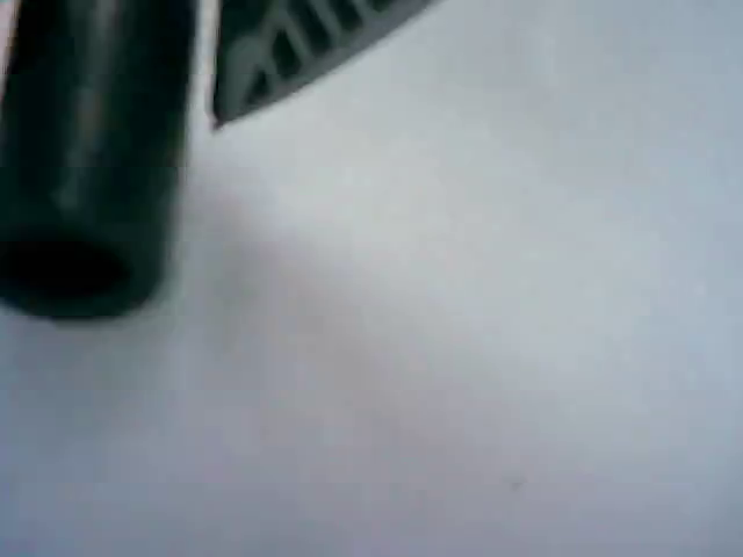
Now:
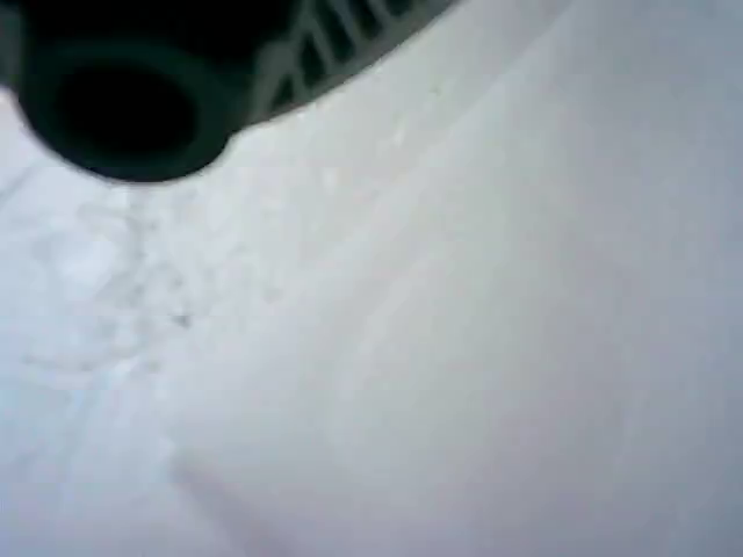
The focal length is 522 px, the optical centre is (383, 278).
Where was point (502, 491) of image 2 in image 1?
out of view
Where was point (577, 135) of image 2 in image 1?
out of view
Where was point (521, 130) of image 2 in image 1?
out of view
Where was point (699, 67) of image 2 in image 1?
out of view
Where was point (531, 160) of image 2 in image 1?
out of view
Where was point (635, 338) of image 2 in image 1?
out of view
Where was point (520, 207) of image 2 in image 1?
out of view
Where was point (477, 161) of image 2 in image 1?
out of view
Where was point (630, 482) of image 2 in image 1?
out of view
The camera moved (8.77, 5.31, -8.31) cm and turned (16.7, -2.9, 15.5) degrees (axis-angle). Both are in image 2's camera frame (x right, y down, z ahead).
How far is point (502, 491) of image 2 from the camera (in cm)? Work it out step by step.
Match in image 1: out of view, so can't triangulate
Depth ≈ 25.9 cm
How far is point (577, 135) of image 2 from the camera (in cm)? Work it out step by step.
Match in image 1: out of view, so can't triangulate
Depth ≈ 21.7 cm
